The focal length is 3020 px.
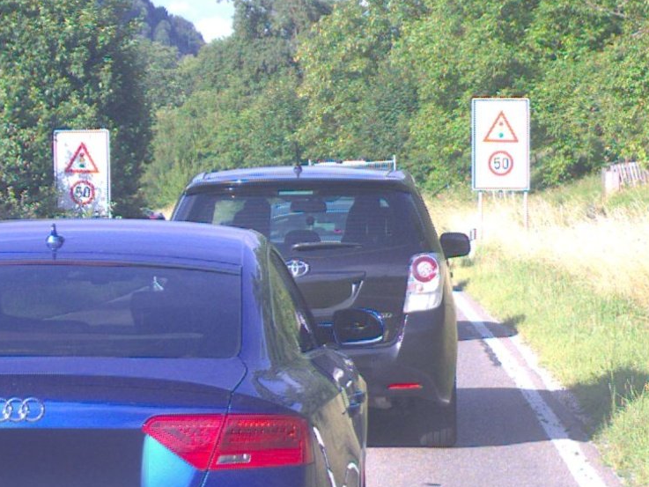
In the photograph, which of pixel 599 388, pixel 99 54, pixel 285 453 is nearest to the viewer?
pixel 285 453

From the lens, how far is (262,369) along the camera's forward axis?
815cm

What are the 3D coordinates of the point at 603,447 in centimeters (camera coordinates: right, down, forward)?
(160, 117, 1730)

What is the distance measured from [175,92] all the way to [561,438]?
5914cm

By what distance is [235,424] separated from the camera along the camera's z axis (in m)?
7.86

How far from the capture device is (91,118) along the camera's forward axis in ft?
239

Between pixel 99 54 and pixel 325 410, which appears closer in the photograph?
pixel 325 410

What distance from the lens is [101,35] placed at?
246 ft

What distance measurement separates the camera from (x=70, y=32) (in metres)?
74.3

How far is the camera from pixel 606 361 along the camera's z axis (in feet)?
77.8

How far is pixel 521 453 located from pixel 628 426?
189 cm

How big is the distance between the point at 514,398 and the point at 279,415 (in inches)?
518

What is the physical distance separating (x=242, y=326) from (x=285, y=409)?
253 mm

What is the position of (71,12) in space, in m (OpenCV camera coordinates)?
(-6.24, -5.66, 74.75)

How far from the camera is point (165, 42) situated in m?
76.4

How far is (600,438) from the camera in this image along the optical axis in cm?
1821

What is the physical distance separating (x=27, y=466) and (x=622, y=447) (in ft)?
33.0

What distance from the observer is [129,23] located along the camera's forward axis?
75.3m

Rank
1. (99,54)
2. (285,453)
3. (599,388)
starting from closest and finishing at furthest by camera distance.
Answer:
(285,453), (599,388), (99,54)

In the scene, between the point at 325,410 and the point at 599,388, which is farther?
the point at 599,388

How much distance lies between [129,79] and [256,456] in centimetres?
6766

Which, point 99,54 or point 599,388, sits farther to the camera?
point 99,54

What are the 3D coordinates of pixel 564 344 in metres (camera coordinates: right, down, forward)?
(2.16, 0.90, 27.05)
